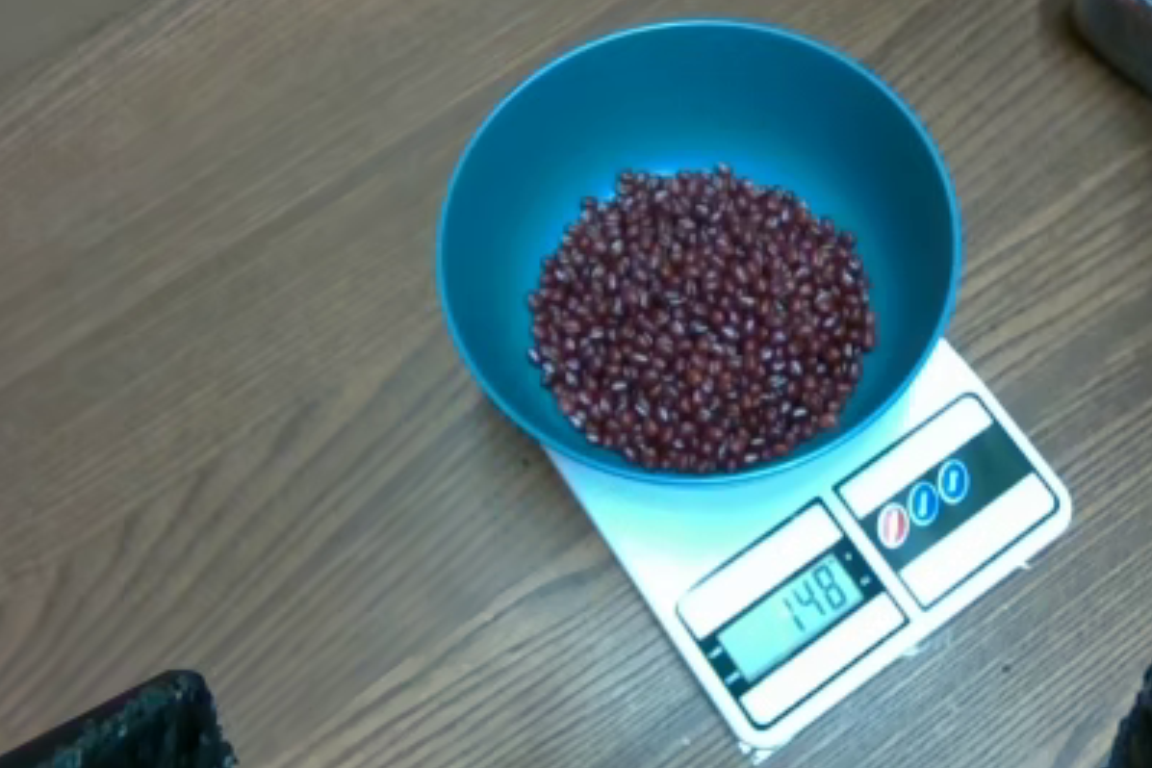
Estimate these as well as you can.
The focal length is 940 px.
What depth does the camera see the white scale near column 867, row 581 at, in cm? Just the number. 34
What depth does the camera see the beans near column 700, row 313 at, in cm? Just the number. 34
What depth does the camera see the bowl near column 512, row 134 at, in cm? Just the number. 33
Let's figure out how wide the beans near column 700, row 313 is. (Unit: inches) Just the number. 5
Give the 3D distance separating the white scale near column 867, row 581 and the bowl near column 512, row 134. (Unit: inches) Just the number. 8
